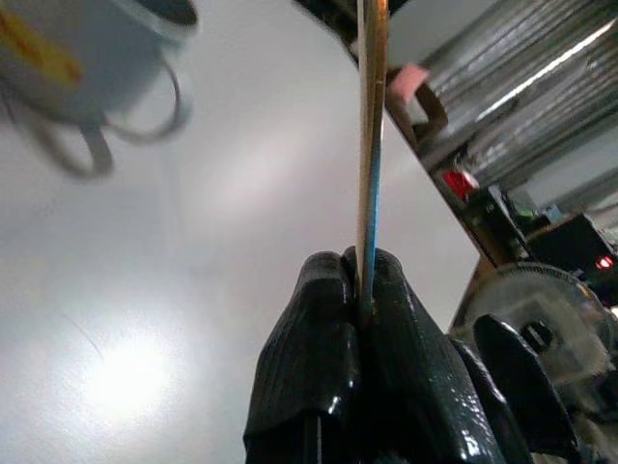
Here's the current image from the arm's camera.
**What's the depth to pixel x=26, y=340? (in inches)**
5.5 in

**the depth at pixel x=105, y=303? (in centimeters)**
17.1 cm

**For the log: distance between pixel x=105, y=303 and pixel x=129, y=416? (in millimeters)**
49 mm

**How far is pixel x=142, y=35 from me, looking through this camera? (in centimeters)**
17.2 cm

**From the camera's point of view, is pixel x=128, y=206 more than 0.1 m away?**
yes

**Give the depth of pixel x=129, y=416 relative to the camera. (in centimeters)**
15.3 cm

